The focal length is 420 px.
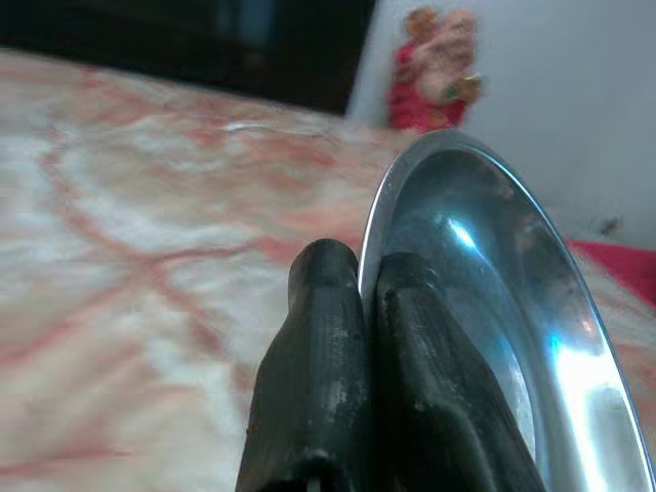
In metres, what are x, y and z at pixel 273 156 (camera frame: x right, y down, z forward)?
(-0.082, -0.124, 0.572)

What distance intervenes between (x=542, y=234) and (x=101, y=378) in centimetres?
23.5

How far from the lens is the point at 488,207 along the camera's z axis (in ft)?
0.595

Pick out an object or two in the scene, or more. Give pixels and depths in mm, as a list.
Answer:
- steel bowl (492, 309): 186 mm
- table (124, 236): 330 mm

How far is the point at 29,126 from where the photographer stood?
441 millimetres

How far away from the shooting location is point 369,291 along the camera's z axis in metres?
0.086

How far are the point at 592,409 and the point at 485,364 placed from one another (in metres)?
0.157

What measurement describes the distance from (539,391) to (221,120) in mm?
581

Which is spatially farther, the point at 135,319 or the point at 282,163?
the point at 282,163

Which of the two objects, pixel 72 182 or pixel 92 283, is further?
pixel 72 182

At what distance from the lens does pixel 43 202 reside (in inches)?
13.28

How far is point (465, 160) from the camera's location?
157 millimetres

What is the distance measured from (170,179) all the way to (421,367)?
0.420m

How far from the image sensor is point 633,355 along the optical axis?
1.366ft

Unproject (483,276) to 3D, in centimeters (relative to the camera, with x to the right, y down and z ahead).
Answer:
(6.7, 1.3, 18.7)

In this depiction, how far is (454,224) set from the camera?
6.95 inches

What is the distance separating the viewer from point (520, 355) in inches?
7.44

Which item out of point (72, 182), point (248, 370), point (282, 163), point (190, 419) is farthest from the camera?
point (282, 163)
